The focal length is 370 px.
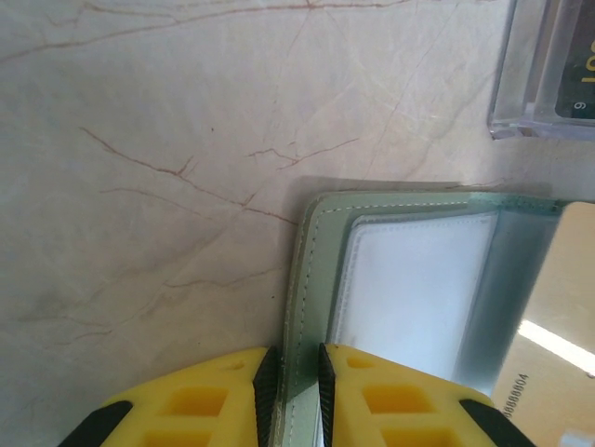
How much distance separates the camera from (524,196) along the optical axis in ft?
0.43

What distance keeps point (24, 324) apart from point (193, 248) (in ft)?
0.10

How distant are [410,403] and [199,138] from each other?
0.203 feet

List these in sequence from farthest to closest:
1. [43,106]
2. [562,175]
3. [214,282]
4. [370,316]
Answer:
[562,175] → [370,316] → [214,282] → [43,106]

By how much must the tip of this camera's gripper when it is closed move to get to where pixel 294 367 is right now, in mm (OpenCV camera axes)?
(0, 1, 0)

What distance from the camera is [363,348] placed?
0.11 metres

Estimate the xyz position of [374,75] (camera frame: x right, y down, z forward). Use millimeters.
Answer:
(18, -33, 80)

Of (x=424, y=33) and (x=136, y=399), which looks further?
(x=424, y=33)

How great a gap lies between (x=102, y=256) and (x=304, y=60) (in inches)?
2.04

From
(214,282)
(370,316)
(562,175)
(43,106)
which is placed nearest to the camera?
(43,106)

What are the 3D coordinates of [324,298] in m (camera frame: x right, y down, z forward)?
(0.008, 0.019, 0.092)

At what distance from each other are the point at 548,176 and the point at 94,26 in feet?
0.50

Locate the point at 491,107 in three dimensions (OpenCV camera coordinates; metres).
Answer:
(0.058, -0.034, 0.105)

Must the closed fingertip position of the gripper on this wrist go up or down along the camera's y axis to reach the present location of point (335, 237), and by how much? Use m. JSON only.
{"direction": "up", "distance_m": 0.032}

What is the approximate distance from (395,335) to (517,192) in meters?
0.07

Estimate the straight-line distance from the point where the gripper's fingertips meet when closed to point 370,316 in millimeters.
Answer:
26

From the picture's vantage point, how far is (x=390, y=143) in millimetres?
89

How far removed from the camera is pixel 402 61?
0.273ft

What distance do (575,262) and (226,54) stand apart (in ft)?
0.35

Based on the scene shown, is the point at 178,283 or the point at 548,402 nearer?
the point at 178,283

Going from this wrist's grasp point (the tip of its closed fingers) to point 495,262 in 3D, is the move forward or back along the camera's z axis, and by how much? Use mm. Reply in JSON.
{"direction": "forward", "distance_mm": 42}

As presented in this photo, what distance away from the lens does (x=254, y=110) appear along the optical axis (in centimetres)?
6.9

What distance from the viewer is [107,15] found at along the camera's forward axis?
0.172ft

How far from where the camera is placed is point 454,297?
0.415ft

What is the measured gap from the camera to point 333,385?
68 millimetres

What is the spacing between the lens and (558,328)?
10.8cm

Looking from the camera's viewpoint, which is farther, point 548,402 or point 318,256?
point 548,402
